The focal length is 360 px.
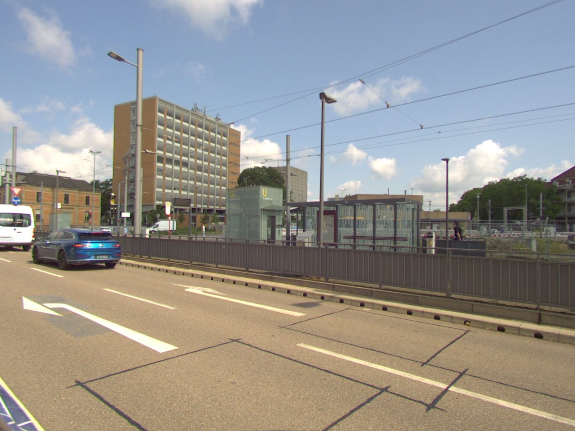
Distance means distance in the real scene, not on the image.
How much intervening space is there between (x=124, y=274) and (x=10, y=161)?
2507cm

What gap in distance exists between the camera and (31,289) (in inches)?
334

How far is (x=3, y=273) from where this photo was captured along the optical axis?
36.9 feet

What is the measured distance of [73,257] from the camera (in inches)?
445

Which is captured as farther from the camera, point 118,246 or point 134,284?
point 118,246

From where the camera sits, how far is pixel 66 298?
7604 millimetres

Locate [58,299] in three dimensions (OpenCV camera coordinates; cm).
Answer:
(-475, 170, 733)

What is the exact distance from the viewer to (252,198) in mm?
26161

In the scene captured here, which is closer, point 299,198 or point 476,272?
point 476,272

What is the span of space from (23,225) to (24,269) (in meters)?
7.28

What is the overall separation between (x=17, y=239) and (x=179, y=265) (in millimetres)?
11236

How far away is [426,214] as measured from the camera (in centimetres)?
1797

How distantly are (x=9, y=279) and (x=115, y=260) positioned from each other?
2.90 metres

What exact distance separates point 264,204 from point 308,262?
16.5 m

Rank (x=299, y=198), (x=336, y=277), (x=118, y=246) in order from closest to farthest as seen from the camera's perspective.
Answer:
1. (x=336, y=277)
2. (x=118, y=246)
3. (x=299, y=198)

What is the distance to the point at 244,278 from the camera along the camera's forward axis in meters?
10.5

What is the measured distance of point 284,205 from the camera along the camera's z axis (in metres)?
25.4

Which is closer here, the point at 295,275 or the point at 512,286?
the point at 512,286

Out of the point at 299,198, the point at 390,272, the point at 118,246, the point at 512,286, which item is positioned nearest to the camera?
the point at 512,286

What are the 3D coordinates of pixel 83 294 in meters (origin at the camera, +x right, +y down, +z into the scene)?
(-4.68, 1.75, 8.13)

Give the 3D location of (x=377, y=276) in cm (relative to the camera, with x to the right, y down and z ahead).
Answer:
(201, 131, 804)

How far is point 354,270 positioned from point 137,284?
5.88m

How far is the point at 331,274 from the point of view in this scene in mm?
8715
